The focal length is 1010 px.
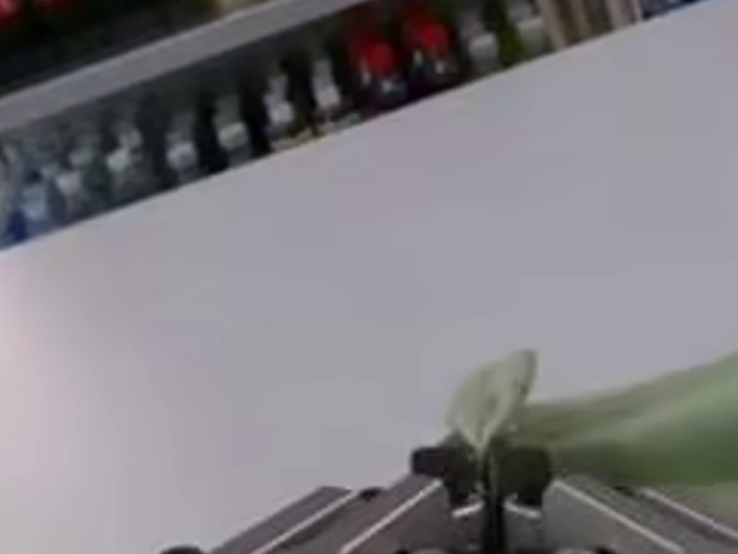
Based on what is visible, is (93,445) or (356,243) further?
(356,243)

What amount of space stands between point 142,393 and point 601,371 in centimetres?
20.6

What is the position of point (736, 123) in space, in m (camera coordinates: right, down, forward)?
(0.176, -0.073, 0.472)

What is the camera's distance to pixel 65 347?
51.1 cm

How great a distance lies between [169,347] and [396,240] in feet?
0.385

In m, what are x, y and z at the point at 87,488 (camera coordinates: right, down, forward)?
(-0.110, 0.083, 0.409)

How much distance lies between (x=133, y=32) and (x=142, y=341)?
89.7 cm

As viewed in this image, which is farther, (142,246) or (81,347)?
(142,246)

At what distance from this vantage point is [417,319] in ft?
1.401

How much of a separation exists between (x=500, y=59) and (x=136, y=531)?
3.549 ft

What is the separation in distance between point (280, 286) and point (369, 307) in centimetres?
6.0

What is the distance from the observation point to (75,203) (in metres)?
1.373

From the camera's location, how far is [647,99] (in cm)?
52.3

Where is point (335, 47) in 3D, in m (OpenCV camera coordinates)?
(-0.049, -0.341, 1.486)

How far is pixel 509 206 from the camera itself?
479mm

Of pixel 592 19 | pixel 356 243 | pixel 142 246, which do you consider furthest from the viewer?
pixel 592 19

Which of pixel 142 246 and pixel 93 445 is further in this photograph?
pixel 142 246

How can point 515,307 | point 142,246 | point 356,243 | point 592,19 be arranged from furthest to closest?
1. point 592,19
2. point 142,246
3. point 356,243
4. point 515,307

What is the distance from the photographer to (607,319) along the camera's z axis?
38.2 cm

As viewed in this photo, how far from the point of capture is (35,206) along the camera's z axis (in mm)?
1397

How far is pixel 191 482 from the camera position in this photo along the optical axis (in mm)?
391

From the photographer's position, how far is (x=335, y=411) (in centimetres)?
39.6

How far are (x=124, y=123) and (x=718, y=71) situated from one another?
3.612 ft
